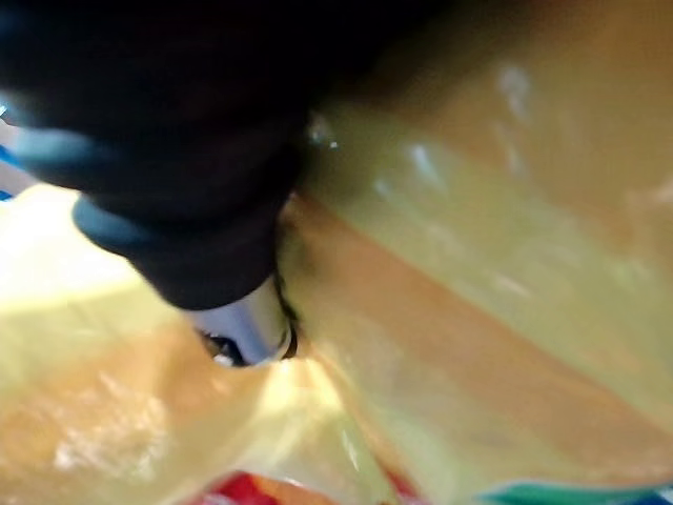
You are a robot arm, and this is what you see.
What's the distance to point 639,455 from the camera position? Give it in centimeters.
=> Close to 8.4 cm.
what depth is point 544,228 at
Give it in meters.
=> Close to 0.068 m.
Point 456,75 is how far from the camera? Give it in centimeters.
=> It's 6.2 cm away.
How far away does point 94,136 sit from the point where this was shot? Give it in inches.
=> I'd estimate 2.1 in.
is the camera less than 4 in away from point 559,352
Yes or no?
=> yes
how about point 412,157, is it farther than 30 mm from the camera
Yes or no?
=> yes
